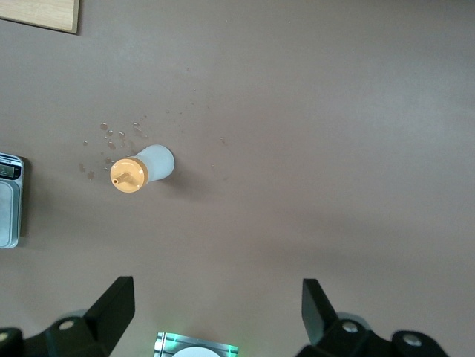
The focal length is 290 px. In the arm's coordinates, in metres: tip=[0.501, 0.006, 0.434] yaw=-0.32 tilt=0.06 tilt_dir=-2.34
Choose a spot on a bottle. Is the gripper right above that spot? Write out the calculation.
Bottle: at (154, 163)
Going straight down, the gripper lands at: (237, 172)
Gap right in the picture ≈ -0.139 m
Gap up in the picture ≈ 0.031 m
Picture right, in the arm's axes = (cos(yaw), sin(yaw)) = (cos(-0.32), sin(-0.32)) = (0.949, -0.315)
Picture up, in the arm's axes = (-sin(yaw), cos(yaw)) = (0.315, 0.949)
Move = gap right · picture right + gap up · picture up = -0.139 · (0.949, -0.315) + 0.031 · (0.315, 0.949) = (-0.122, 0.073) m
Goal = tip + move = (0.501, 0.006) + (-0.122, 0.073) = (0.379, 0.079) m
Distance to move = √((-0.122)² + 0.073²) = 0.142 m
Lined up (within 0.02 m)? 0.142 ≥ 0.02, so no
